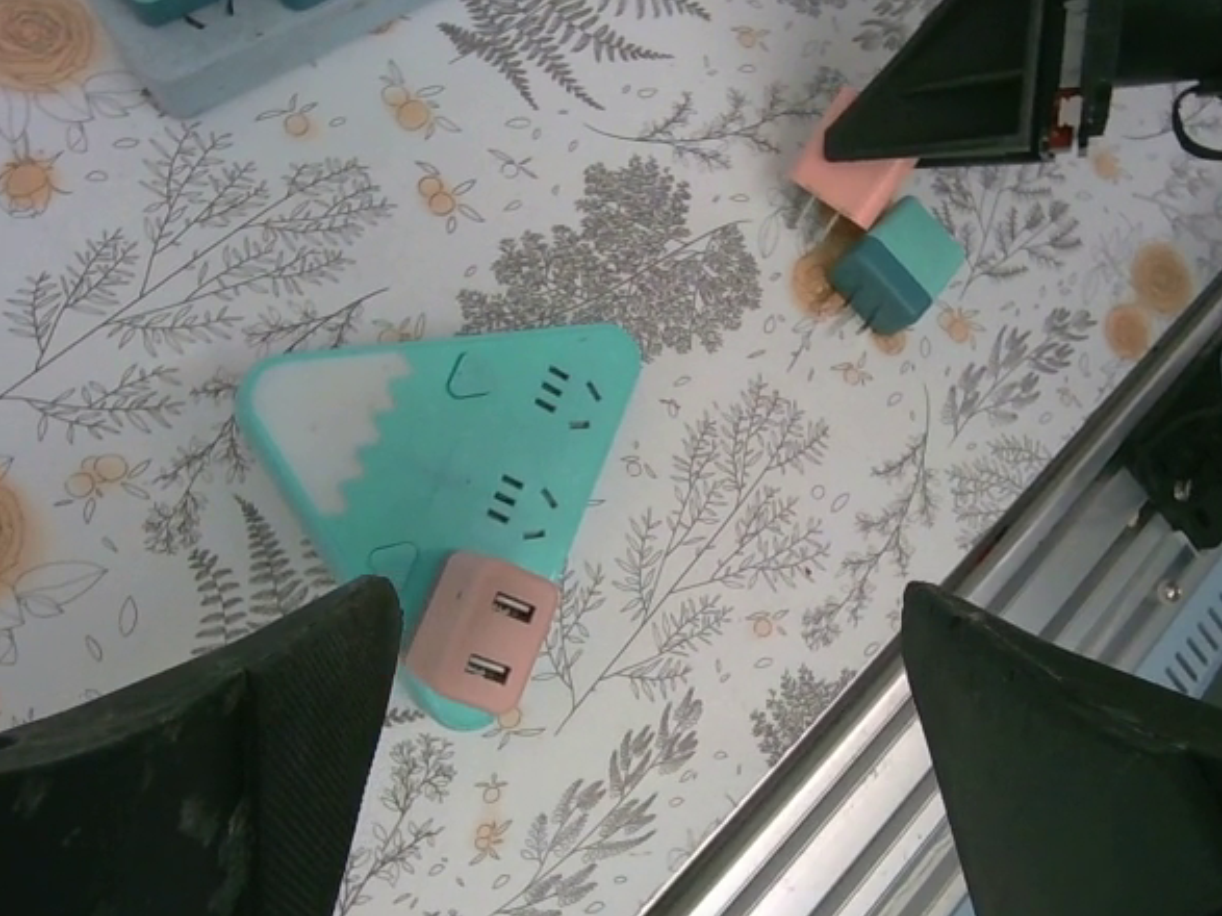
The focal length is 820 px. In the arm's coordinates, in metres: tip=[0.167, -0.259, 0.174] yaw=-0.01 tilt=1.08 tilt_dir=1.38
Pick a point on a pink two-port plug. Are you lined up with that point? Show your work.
Pink two-port plug: at (481, 638)
Where the gripper would land, going straight down: (555, 611)
Error right in the picture: about -0.021 m
Error up in the picture: about -0.007 m
Picture right, in the arm's axes = (cos(yaw), sin(yaw)) = (cos(-0.01), sin(-0.01)) = (1.000, -0.010)
Picture up, in the arm's axes = (-sin(yaw), cos(yaw)) = (0.010, 1.000)
Move = error right * picture right + error up * picture up = -0.021 * (1.000, -0.010) + (-0.007) * (0.010, 1.000) = (-0.021, -0.007) m
New position = tip + move = (0.167, -0.259) + (-0.021, -0.007) = (0.146, -0.266) m
Length of the move = sqrt((-0.021)^2 + (-0.007)^2) = 0.022 m
Lined up (within 0.02 m)? 0.022 >= 0.02, so no
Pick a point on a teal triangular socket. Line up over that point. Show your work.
Teal triangular socket: at (440, 461)
Where the gripper would land, going straight down: (555, 611)
Error right in the picture: about -0.032 m
Error up in the picture: about 0.050 m
Picture right, in the arm's axes = (cos(yaw), sin(yaw)) = (cos(-0.01), sin(-0.01)) = (1.000, -0.010)
Picture up, in the arm's axes = (-sin(yaw), cos(yaw)) = (0.010, 1.000)
Move = error right * picture right + error up * picture up = -0.032 * (1.000, -0.010) + 0.050 * (0.010, 1.000) = (-0.032, 0.050) m
New position = tip + move = (0.167, -0.259) + (-0.032, 0.050) = (0.135, -0.209) m
Length of the move = sqrt((-0.032)^2 + 0.050^2) = 0.059 m
Lined up before moving (within 0.02 m)? 0.059 >= 0.02, so no
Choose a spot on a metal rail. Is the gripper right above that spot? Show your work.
Metal rail: at (873, 773)
Where the gripper would land, going straight down: (555, 611)
Error right in the picture: about 0.152 m
Error up in the picture: about -0.062 m
Picture right, in the arm's axes = (cos(yaw), sin(yaw)) = (cos(-0.01), sin(-0.01)) = (1.000, -0.010)
Picture up, in the arm's axes = (-sin(yaw), cos(yaw)) = (0.010, 1.000)
Move = error right * picture right + error up * picture up = 0.152 * (1.000, -0.010) + (-0.062) * (0.010, 1.000) = (0.151, -0.064) m
New position = tip + move = (0.167, -0.259) + (0.151, -0.064) = (0.318, -0.323) m
Length of the move = sqrt(0.151^2 + (-0.064)^2) = 0.164 m
Lined up (within 0.02 m)? 0.164 >= 0.02, so no
